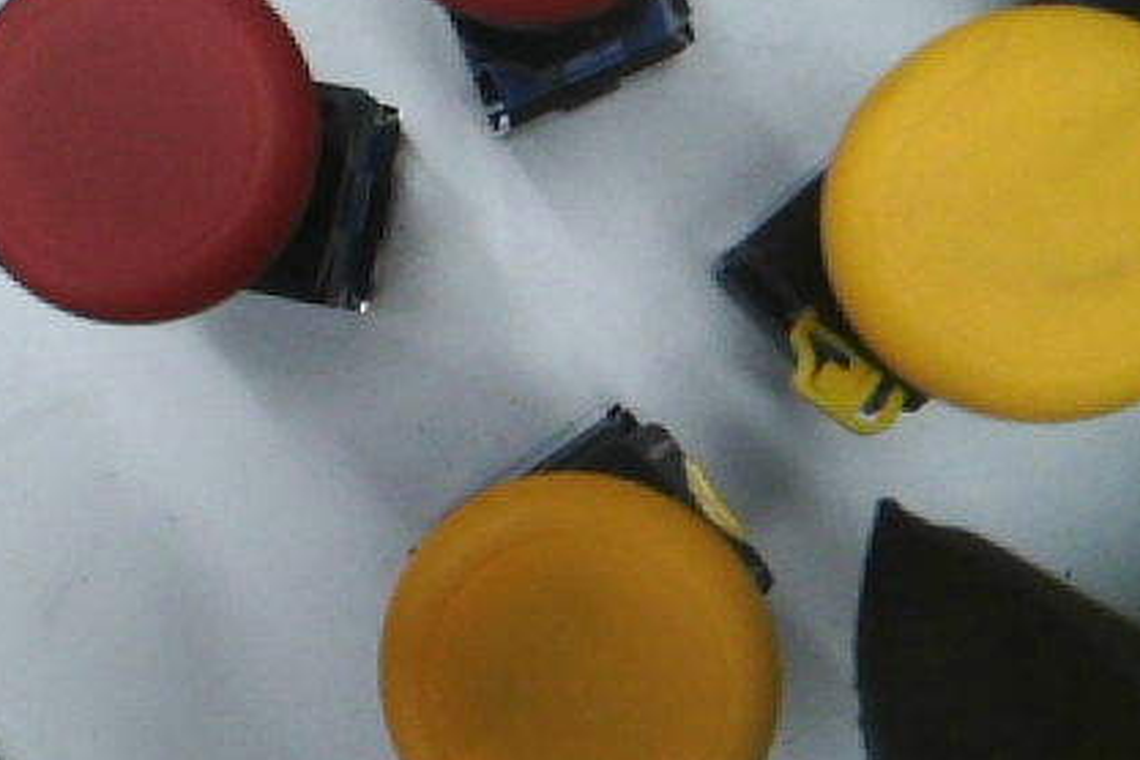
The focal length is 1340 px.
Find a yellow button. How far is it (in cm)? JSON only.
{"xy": [580, 649], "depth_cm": 12.6}
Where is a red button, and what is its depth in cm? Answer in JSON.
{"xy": [138, 121], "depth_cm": 13.3}
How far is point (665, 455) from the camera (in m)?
0.169
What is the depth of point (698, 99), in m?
0.198
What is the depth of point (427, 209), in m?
0.203
